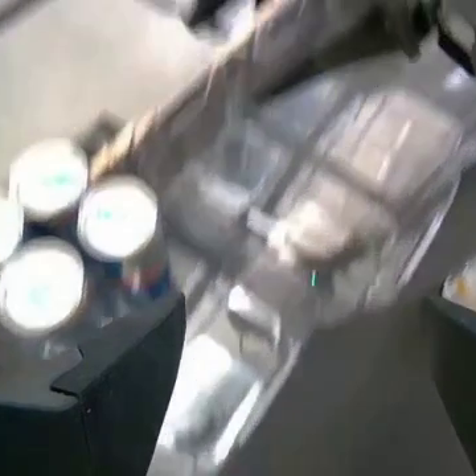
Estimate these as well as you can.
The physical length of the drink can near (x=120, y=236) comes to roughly 8.6 centimetres.
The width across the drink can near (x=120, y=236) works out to 5.2 centimetres.
